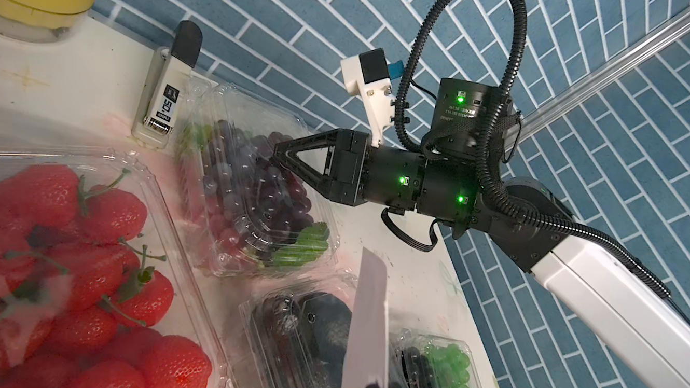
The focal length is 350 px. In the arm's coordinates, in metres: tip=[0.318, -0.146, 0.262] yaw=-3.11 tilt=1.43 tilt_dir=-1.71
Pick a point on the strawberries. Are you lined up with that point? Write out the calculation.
Strawberries: at (57, 287)
Going straight down, the gripper lands: below the image
Error right in the image ≈ -0.070 m
Error up in the image ≈ 0.082 m
Image right, in the arm's axes = (cos(yaw), sin(yaw)) = (cos(-3.11), sin(-3.11)) = (-1.000, -0.032)
Image up, in the arm's axes = (-sin(yaw), cos(yaw)) = (0.032, -1.000)
Move = error right × image right + error up × image up = -0.070 × (-1.000, -0.032) + 0.082 × (0.032, -1.000) = (0.073, -0.080) m
Goal = tip + move = (0.318, -0.146) + (0.073, -0.080) = (0.391, -0.226) m
Distance to move = √(0.073² + (-0.080)²) = 0.108 m
Lined up (within 0.02 m)? 0.108 ≥ 0.02, so no
